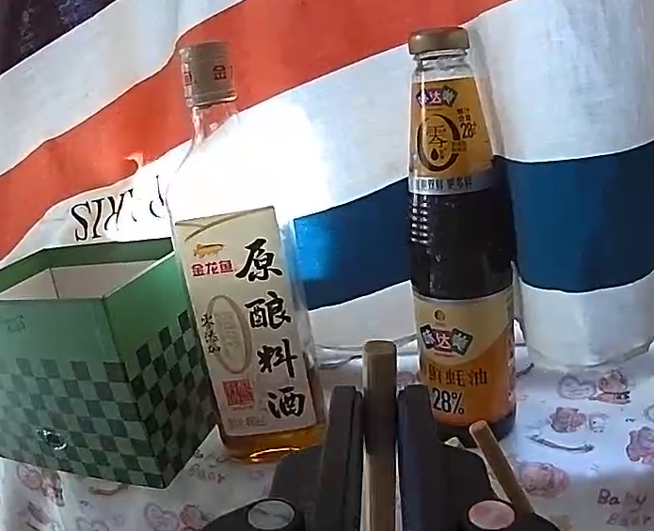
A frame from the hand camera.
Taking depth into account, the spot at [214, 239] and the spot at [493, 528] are 27 cm apart.
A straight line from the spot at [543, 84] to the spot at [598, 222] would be 7 cm long.
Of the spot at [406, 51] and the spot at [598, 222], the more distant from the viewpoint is the spot at [406, 51].
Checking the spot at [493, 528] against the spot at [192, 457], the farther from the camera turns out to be the spot at [192, 457].
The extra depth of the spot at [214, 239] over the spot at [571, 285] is 5 cm.
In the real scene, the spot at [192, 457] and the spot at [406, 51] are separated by 30 cm, point to point.
